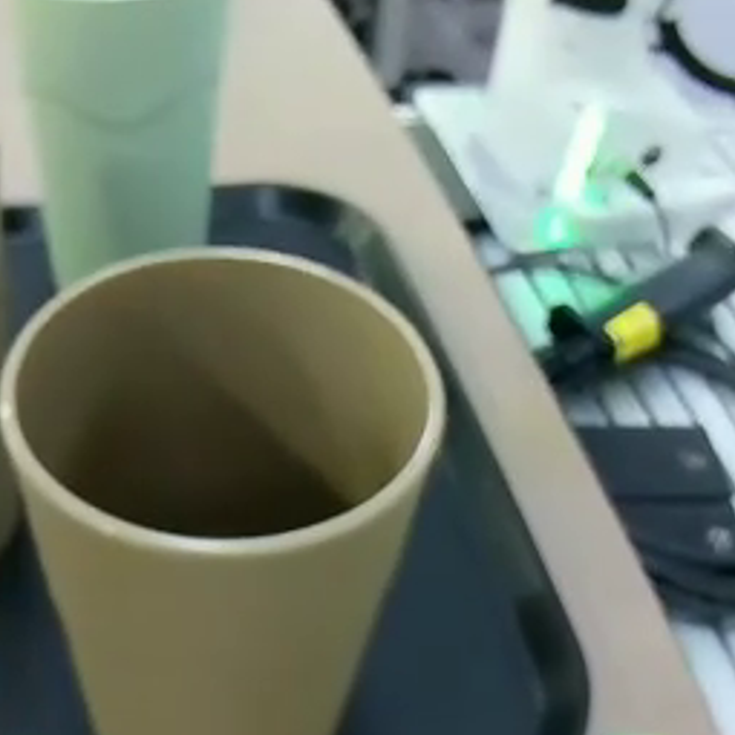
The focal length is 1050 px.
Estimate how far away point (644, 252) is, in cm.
75.5
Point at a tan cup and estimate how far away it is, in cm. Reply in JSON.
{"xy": [223, 416], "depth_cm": 25.9}
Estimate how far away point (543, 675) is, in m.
0.335
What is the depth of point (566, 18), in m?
0.690
